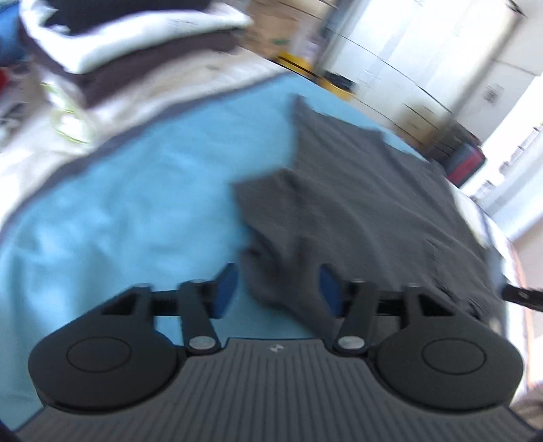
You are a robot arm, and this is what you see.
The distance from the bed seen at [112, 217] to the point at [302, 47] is 186.6 centimetres.
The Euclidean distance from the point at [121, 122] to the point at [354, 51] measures 172.1 centimetres.
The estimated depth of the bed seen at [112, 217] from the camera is 16.9 centimetres.
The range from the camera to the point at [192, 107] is 28.5 centimetres.
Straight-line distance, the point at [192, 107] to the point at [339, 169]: 20.2 centimetres.
